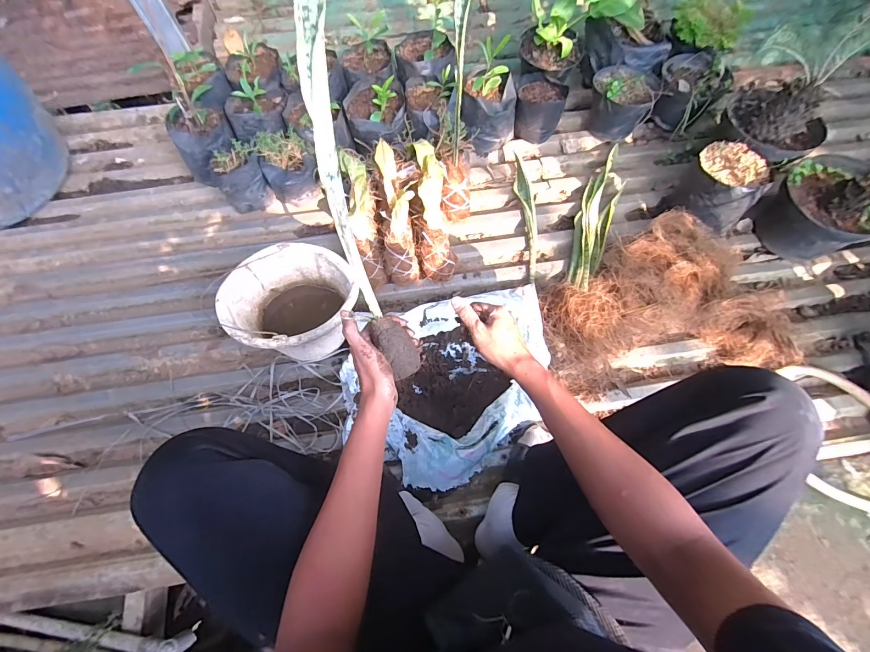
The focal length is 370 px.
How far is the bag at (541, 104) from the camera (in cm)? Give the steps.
Edges: (538, 72), (538, 144)
True size: about 20.0 cm
Size in the image = 144 - 72 = 72 px
Depth = focal length * true size / size in the image = 370 * 20.0 / 72 = 102.8 cm
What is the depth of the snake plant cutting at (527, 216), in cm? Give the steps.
Edges: (514, 151), (535, 279)
True size: about 33.5 cm
Size in the image = sqrt((535 - 514)^2 + (279 - 151)^2) = 130 px
Depth = focal length * true size / size in the image = 370 * 33.5 / 130 = 95.3 cm
